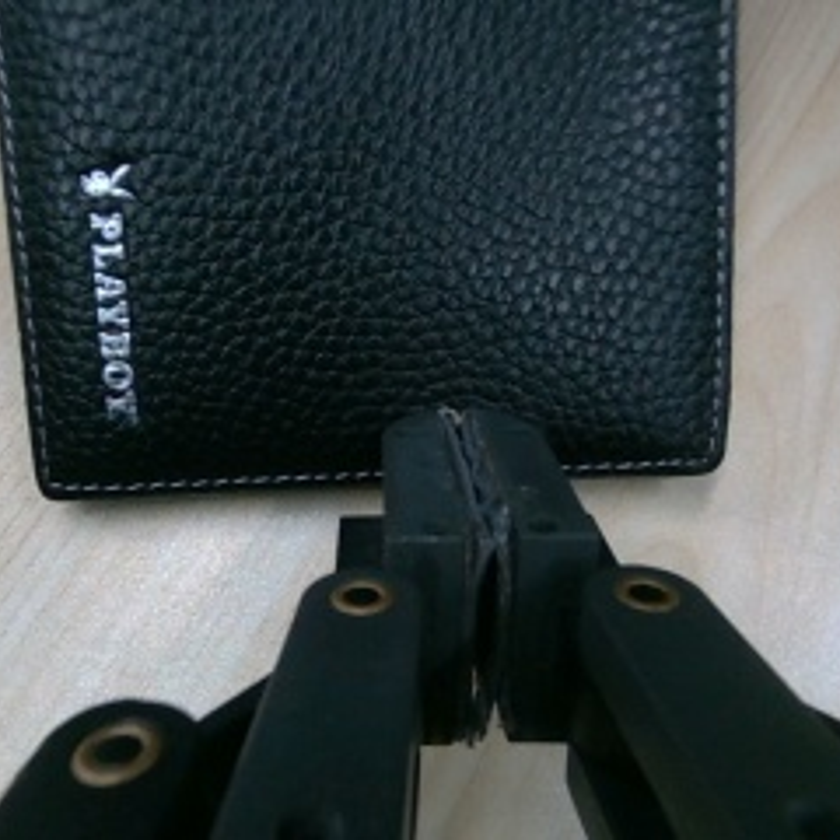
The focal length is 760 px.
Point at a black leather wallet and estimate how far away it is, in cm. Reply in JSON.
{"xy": [365, 201], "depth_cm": 10.9}
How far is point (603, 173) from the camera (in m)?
0.109
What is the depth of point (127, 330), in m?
0.107
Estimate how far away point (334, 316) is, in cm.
10.8
